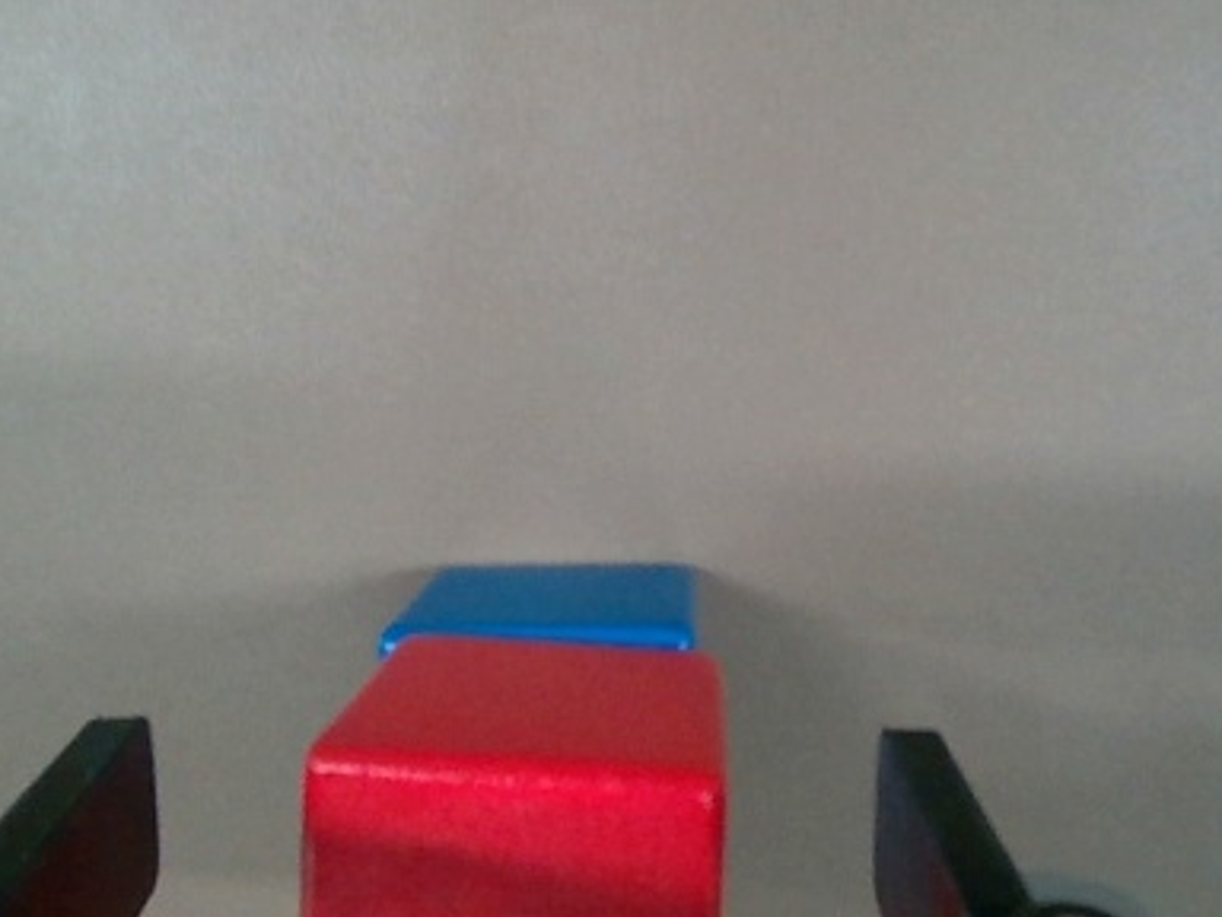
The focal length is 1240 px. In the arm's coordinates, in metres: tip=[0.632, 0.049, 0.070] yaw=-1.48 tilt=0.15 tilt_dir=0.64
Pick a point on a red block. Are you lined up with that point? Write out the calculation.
Red block: pixel (513, 797)
Where the gripper would land: (528, 759)
Error right in the image: about 0.001 m
Error up in the image: about 0.004 m
Image right, in the arm's axes = (cos(yaw), sin(yaw)) = (cos(-1.48), sin(-1.48)) = (0.091, -0.996)
Image up, in the arm's axes = (-sin(yaw), cos(yaw)) = (0.996, 0.091)
Move = error right * image right + error up * image up = 0.001 * (0.091, -0.996) + 0.004 * (0.996, 0.091) = (0.004, -0.001) m
Goal = tip + move = (0.632, 0.049) + (0.004, -0.001) = (0.636, 0.048) m
Distance to move = sqrt(0.004^2 + (-0.001)^2) = 0.004 m
Lined up (within 0.02 m)? 0.004 < 0.02, so yes
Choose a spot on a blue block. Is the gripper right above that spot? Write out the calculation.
Blue block: pixel (577, 606)
Where the gripper would land: (528, 759)
Error right in the image: about 0.002 m
Error up in the image: about 0.010 m
Image right, in the arm's axes = (cos(yaw), sin(yaw)) = (cos(-1.48), sin(-1.48)) = (0.091, -0.996)
Image up, in the arm's axes = (-sin(yaw), cos(yaw)) = (0.996, 0.091)
Move = error right * image right + error up * image up = 0.002 * (0.091, -0.996) + 0.010 * (0.996, 0.091) = (0.010, -0.001) m
Goal = tip + move = (0.632, 0.049) + (0.010, -0.001) = (0.642, 0.048) m
Distance to move = sqrt(0.010^2 + (-0.001)^2) = 0.010 m
Lined up (within 0.02 m)? 0.010 < 0.02, so yes
